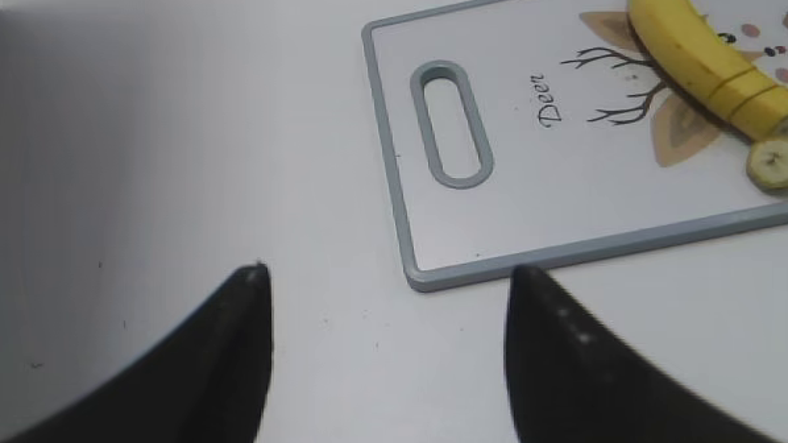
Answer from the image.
the cutting board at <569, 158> left/right of gripper - right
the banana at <677, 36> left/right of gripper - right
TCP to the banana at <677, 36> along tool axis - 11 inches
